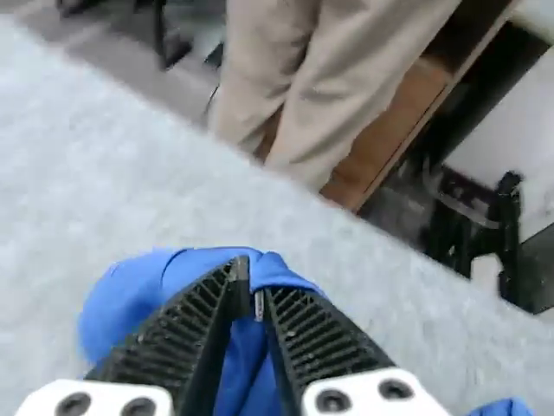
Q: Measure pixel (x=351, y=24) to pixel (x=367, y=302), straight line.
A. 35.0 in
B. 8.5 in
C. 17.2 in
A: C
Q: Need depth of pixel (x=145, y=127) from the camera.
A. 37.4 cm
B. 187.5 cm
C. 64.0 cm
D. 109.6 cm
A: A
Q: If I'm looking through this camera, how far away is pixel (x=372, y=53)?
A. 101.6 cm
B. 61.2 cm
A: B
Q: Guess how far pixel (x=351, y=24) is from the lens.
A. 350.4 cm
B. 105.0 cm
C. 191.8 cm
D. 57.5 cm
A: D
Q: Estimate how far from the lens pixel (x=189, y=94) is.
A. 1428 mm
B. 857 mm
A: A
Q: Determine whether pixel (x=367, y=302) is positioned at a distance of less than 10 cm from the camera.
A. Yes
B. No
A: B
